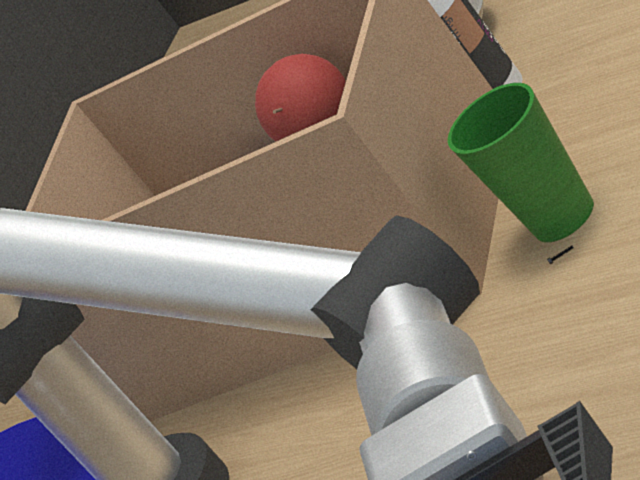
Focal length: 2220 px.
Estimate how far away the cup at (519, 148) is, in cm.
149.8
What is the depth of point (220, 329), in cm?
157.9
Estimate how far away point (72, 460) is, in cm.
165.9
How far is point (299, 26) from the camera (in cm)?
163.5
